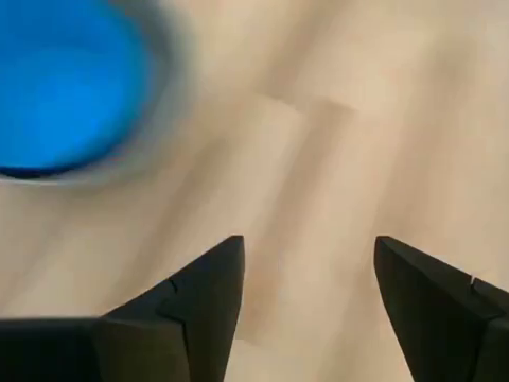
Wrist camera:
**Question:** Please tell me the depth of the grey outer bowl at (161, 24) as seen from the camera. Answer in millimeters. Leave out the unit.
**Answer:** 293

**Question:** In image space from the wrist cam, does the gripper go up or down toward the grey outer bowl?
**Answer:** up

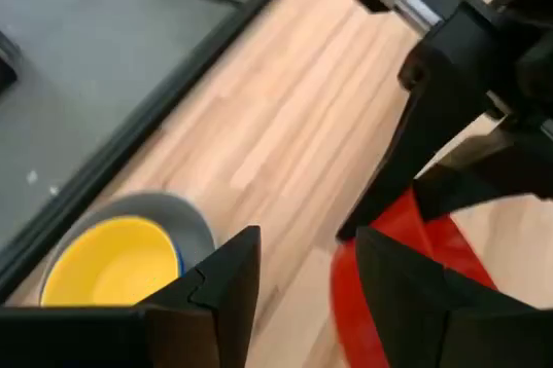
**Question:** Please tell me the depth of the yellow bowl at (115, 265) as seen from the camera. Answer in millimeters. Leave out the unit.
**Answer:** 325

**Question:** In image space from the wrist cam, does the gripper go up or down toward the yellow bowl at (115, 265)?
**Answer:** down

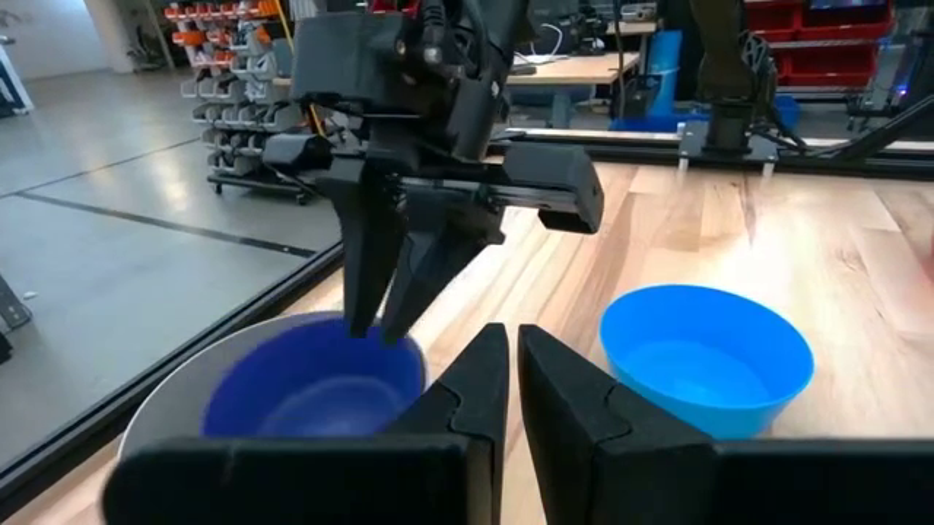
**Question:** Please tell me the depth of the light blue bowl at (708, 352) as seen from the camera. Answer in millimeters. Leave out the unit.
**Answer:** 342

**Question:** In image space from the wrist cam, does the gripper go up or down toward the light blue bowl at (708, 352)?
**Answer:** down

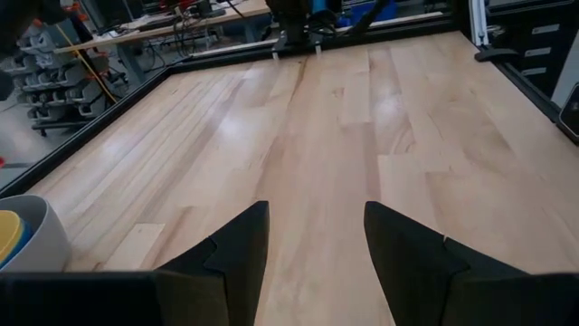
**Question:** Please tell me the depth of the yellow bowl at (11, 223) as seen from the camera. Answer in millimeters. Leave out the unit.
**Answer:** 292

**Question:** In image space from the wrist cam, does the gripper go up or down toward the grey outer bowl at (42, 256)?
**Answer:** down

